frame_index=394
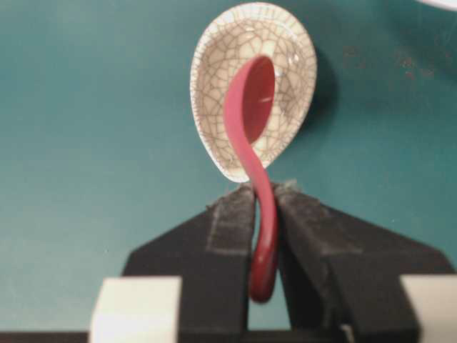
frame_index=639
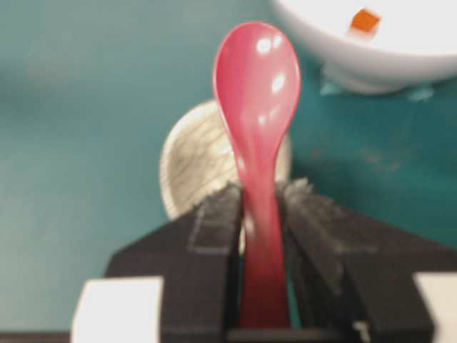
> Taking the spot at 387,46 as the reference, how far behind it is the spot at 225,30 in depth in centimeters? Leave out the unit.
11.1
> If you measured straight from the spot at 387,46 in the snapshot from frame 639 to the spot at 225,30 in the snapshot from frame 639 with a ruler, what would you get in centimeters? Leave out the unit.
13.9
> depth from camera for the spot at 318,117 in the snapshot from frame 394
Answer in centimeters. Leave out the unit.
25.5
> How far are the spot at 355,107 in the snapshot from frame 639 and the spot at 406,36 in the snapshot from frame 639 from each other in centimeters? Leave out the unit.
6.1
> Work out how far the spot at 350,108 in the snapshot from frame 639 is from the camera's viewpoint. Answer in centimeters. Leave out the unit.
27.9
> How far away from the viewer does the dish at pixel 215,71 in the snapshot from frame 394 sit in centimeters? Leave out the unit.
24.4
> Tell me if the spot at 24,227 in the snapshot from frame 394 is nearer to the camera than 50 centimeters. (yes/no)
Yes.
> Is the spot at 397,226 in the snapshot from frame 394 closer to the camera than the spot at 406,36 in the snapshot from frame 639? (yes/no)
Yes.
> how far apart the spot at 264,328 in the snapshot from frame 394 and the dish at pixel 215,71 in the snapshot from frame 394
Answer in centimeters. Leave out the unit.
14.5
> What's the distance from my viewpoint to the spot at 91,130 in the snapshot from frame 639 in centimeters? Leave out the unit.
27.3
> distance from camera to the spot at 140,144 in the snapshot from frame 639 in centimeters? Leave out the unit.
26.7
